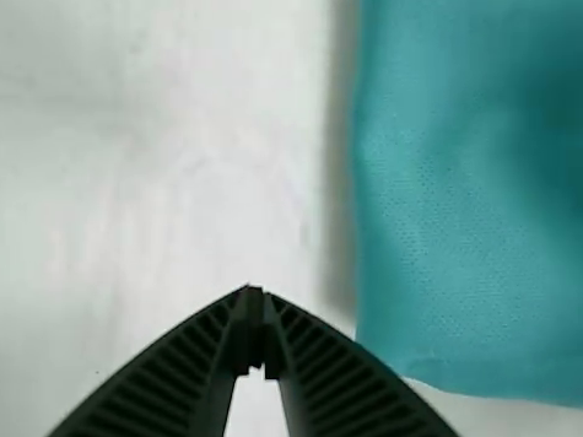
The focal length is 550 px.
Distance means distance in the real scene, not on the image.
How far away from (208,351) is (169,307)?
3.31 inches

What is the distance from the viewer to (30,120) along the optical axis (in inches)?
6.99

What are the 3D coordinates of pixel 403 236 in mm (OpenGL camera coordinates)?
(36, -6, -179)

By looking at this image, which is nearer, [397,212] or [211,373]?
[211,373]

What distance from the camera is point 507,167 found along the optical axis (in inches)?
6.97

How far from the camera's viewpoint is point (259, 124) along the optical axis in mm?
177

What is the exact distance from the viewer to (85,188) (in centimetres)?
18.2

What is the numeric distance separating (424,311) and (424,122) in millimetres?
61

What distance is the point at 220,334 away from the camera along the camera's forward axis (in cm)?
11.4

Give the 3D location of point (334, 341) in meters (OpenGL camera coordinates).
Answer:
(0.009, -0.025, -0.110)

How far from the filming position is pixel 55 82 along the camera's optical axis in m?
0.175

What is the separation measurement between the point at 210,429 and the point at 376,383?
3.1cm

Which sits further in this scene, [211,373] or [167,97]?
[167,97]

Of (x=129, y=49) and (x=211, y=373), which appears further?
(x=129, y=49)

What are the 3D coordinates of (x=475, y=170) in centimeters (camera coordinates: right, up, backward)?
(5.9, 1.5, -17.7)

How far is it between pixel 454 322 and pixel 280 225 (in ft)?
0.217

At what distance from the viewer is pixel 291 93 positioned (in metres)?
0.175

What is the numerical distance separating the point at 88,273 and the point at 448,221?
0.121m

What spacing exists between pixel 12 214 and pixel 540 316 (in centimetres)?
17.8

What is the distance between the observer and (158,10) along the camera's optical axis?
0.170 metres

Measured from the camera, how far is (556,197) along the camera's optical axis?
17.9 centimetres
